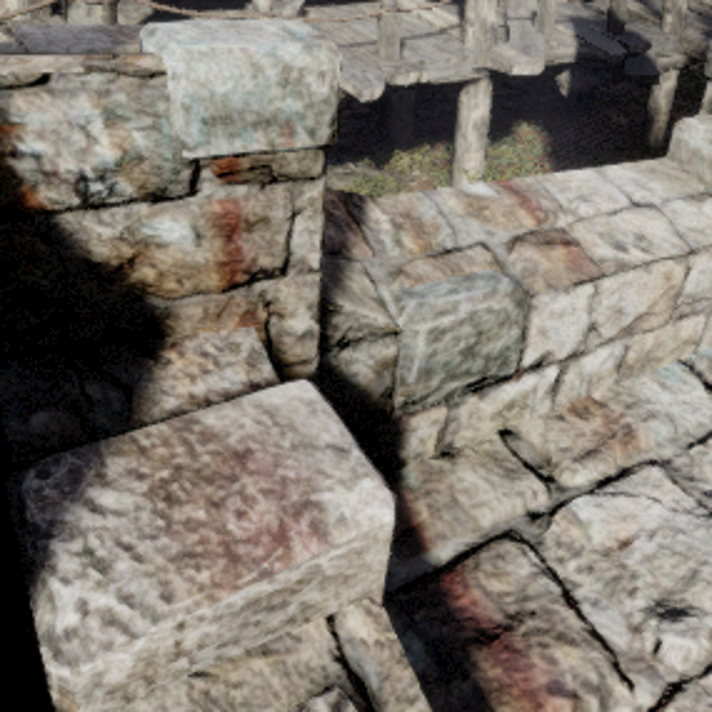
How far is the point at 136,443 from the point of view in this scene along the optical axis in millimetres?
2185

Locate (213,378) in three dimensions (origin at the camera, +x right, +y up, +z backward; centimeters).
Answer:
(-39, -5, -247)

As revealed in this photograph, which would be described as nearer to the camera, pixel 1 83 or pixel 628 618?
pixel 1 83

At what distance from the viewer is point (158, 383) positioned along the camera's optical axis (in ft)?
7.91

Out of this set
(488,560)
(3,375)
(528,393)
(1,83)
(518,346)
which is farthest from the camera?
(528,393)

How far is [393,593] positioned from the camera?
3327 millimetres

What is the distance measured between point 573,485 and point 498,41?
7.74 m

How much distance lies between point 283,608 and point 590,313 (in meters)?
2.46

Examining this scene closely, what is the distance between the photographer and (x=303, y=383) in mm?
2369

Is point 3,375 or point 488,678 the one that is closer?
point 3,375

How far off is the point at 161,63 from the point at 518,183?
8.19 ft

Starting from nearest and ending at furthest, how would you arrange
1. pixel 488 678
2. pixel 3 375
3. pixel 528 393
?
pixel 3 375, pixel 488 678, pixel 528 393

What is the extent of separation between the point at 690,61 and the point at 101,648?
1298cm

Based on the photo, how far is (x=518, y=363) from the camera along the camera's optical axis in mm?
3756

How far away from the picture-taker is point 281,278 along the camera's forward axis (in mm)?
2575

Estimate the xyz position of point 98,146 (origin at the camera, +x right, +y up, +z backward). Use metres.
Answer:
(-0.62, 0.53, -2.10)

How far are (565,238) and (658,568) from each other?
1.62m

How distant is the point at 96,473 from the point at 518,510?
210 cm

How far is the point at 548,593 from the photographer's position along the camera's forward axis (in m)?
3.31

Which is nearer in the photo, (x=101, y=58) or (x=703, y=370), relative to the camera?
(x=101, y=58)

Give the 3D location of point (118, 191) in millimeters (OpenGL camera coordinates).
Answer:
(-589, 437, -2189)

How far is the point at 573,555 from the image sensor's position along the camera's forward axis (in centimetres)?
346

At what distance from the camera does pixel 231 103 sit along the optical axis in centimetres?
215
